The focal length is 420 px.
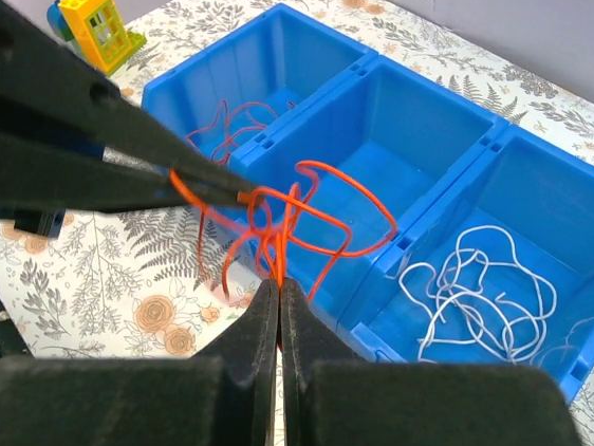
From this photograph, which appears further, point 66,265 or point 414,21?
point 414,21

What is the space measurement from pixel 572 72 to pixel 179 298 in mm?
576

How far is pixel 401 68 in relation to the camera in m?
0.44

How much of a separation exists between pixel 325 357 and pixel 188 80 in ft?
1.43

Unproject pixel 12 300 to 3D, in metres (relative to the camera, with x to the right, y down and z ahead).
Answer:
(-0.303, 0.082, 0.425)

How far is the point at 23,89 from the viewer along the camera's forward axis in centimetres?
11.2

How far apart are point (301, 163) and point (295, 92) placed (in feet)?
0.70

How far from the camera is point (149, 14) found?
0.71 m

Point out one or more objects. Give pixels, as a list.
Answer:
- dark red cord (229,126)
- white cord (475,284)

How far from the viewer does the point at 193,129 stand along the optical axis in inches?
19.76

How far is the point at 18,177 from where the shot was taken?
0.12 meters

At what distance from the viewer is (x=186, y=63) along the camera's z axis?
1.466 feet

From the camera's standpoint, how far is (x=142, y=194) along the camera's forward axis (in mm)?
147

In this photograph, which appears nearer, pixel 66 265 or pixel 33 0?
pixel 66 265

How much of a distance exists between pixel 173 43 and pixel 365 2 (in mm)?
322

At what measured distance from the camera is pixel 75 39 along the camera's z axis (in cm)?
60.6

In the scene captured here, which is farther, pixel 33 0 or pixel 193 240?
pixel 33 0

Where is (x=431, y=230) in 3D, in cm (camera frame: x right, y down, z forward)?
(11.1, 0.7, 34.7)
